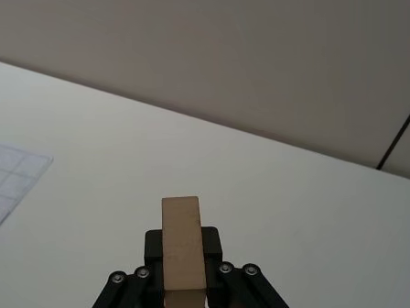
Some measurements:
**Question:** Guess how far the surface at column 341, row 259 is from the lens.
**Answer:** 32.9 centimeters

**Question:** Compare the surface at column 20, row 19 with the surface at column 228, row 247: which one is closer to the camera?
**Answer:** the surface at column 228, row 247

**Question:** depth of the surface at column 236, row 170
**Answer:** 37.9 centimeters

